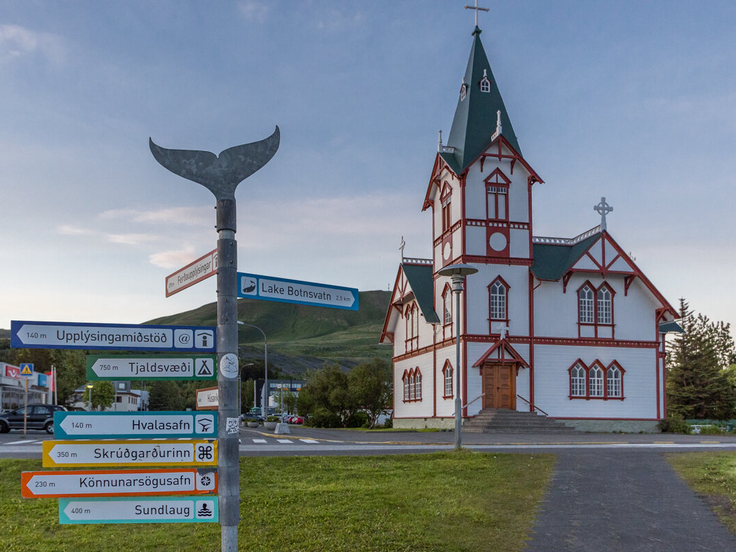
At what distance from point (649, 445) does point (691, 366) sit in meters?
50.3

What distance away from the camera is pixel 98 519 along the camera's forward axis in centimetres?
644

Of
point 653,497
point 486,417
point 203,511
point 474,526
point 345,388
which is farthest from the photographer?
point 345,388

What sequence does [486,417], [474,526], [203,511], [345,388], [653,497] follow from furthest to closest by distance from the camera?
[345,388]
[486,417]
[653,497]
[474,526]
[203,511]

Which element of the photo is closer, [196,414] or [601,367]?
[196,414]

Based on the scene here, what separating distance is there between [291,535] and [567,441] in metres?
19.2

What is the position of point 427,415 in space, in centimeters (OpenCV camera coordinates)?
(341, 800, 4347)

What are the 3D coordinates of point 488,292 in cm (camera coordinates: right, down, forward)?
(628, 85, 3960)

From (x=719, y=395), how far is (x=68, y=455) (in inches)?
2849

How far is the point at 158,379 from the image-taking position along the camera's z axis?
22.2 ft

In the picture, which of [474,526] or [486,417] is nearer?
[474,526]

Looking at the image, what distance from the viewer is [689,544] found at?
9.74 meters

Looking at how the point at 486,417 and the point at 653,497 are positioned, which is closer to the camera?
the point at 653,497

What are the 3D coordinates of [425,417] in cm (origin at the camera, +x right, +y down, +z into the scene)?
(331, 817, 4375)

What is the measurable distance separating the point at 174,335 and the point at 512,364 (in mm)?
34045

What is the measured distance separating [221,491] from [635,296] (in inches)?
1532

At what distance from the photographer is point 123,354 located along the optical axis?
6766 mm

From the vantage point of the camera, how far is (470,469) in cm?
1499

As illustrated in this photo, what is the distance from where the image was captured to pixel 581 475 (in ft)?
47.2

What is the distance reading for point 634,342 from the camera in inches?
1635

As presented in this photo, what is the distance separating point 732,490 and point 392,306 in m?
37.5

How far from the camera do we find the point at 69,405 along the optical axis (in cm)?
7073

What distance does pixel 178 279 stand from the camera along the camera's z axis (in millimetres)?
7543
